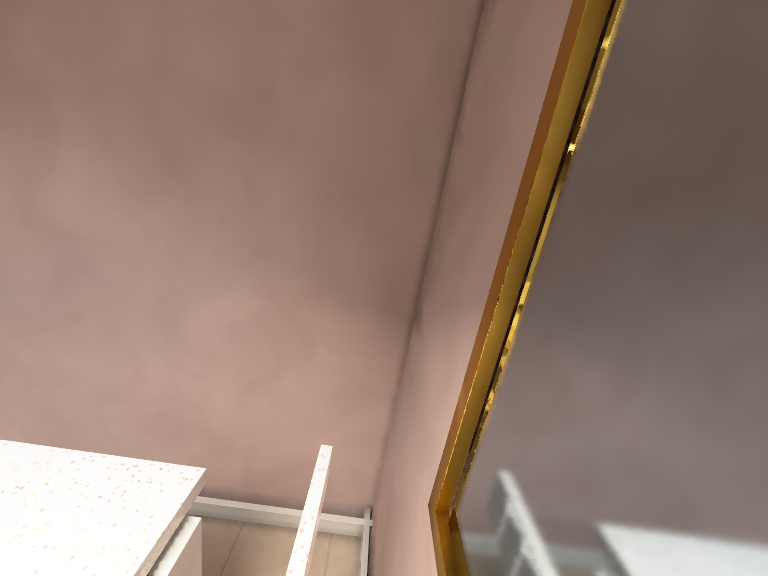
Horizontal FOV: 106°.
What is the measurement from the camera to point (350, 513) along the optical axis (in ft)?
5.165

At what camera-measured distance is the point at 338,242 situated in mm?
1166

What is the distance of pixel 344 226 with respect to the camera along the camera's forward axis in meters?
1.148

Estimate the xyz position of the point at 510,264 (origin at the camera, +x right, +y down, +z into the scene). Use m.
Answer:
(0.160, -0.030, 0.367)

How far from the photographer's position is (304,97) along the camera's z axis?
102.5 cm

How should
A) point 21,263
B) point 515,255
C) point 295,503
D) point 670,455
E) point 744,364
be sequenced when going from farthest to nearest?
point 295,503 > point 21,263 > point 515,255 > point 670,455 > point 744,364

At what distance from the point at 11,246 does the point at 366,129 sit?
151.6 centimetres

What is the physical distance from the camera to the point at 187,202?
1128mm

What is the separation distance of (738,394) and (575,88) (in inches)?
12.58

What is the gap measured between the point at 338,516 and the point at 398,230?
1479 mm

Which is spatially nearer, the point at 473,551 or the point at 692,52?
the point at 692,52

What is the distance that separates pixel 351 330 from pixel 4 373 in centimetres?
163.7

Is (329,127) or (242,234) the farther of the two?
(242,234)

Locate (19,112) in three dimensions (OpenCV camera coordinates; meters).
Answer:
(-1.314, -0.633, 1.045)

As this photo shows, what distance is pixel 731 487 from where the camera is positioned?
0.137 m

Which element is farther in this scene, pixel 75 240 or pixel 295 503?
pixel 295 503

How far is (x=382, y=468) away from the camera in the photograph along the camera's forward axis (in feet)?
4.840

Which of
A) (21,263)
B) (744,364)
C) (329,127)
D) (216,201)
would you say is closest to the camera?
(744,364)

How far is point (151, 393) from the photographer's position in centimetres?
137.2

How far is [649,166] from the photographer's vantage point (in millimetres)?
210

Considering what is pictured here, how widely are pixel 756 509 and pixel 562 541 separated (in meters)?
0.148

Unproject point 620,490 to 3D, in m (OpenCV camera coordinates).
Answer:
(0.155, 0.133, 0.191)

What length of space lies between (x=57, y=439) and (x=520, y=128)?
7.671 ft
